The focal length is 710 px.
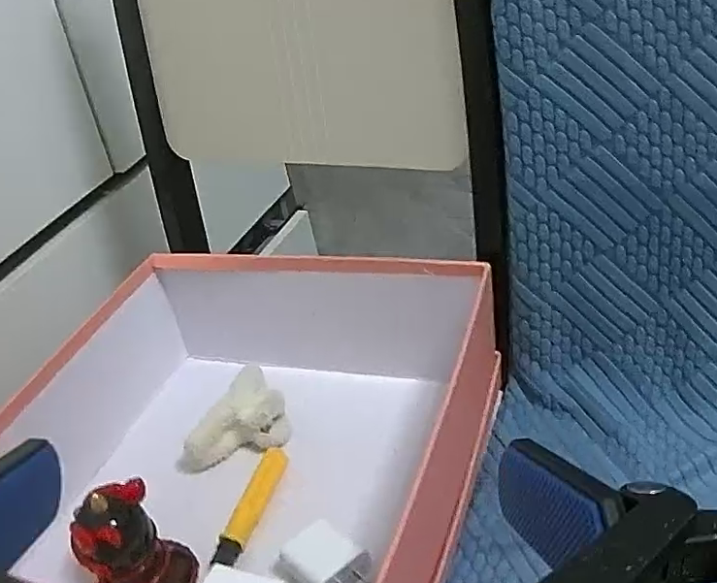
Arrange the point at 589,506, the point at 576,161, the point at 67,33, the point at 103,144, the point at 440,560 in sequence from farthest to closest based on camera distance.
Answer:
the point at 103,144
the point at 67,33
the point at 576,161
the point at 440,560
the point at 589,506

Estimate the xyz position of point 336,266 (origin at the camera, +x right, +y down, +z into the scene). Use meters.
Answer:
(-0.017, -0.020, 0.566)

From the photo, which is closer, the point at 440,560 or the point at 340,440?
the point at 440,560

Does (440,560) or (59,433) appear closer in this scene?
(440,560)

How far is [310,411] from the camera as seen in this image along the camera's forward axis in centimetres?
59.4

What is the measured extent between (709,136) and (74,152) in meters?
0.61

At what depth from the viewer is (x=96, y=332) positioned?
0.56 meters

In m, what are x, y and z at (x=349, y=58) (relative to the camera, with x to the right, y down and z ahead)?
(-0.004, -0.171, 0.513)

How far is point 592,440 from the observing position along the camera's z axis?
51.5 cm

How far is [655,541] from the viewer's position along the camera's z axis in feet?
0.26

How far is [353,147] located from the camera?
55.0 cm

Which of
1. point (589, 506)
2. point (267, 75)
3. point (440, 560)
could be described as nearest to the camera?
point (589, 506)

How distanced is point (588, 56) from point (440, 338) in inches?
9.65

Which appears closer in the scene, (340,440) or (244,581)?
(244,581)

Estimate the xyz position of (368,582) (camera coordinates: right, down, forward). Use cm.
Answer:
(0.9, 18.6, 43.7)

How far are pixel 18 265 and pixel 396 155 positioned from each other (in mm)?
410

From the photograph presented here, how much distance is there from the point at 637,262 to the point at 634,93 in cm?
12.4

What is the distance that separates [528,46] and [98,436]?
44.5 centimetres

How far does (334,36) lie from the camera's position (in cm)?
50.9

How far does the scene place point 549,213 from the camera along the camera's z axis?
0.49m

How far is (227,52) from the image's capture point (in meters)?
0.56

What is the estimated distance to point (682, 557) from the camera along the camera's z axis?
3.36 inches

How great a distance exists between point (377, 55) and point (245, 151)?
6.32 inches
